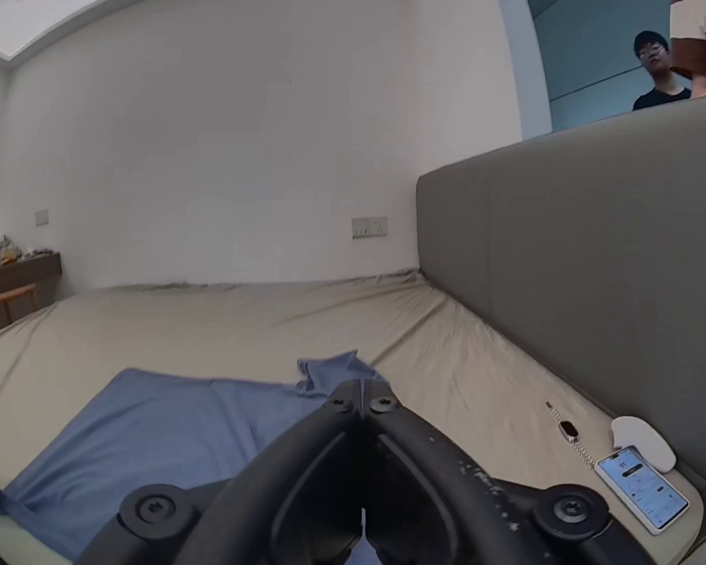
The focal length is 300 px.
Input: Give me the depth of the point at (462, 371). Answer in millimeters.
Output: 611 millimeters
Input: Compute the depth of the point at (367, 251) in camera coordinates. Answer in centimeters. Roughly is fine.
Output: 152 centimeters
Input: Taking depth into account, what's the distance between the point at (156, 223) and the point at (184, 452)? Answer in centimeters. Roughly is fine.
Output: 138 centimeters
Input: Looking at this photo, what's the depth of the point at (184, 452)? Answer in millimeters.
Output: 398 millimeters
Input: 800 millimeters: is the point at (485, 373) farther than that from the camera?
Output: No
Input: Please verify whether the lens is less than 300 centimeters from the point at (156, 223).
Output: Yes
